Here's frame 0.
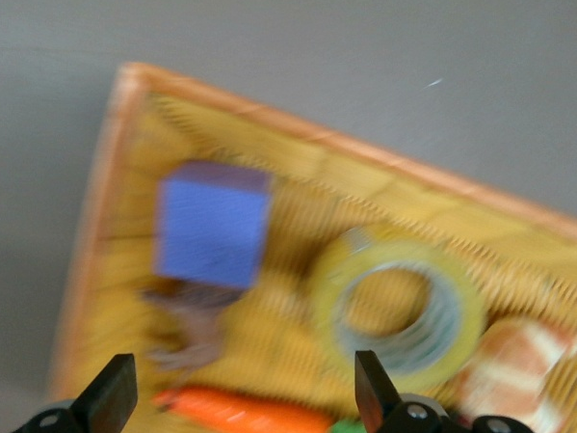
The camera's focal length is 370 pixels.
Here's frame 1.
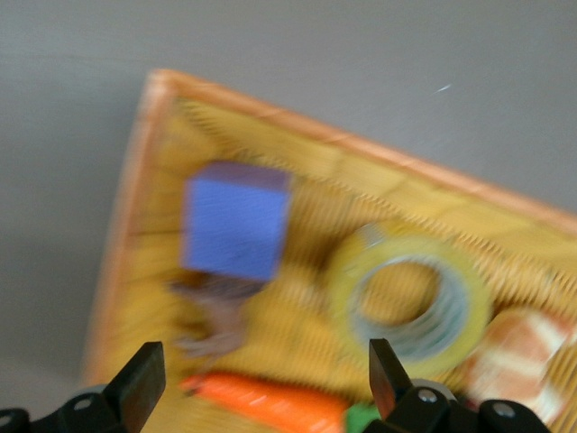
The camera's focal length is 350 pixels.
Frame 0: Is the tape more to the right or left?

Right.

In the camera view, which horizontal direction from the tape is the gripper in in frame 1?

Left.

